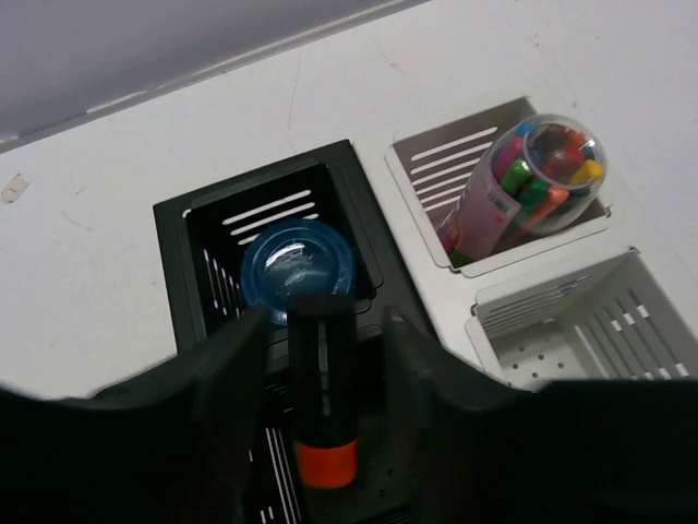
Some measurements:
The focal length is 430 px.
From where this photo was taken, how far away is the black orange-banded pen at (323, 407)? Give it in m. Reply in plain English. Answer: It's about 0.145 meters away.
What depth would a depth sensor at the camera report for the blue tape roll at (299, 268)? Give it in m. Reply in plain English. Answer: 0.230 meters, roughly.
What's the z-distance of point (445, 333) from the camera? Give it in m. Reply in plain English. Answer: Depth: 0.177 meters.
Point (180, 104) is how far from the camera? Give it in m. Reply in plain English. Answer: 0.418 meters from the camera.
Give the depth of point (341, 413) relative to the camera. Give it in m. Reply in plain English. Answer: The camera is 0.146 meters from point (341, 413).
Work out how far point (135, 62) is from the camera's viewpoint. Give it in m. Reply in plain English. Answer: Roughly 0.423 meters from the viewpoint.
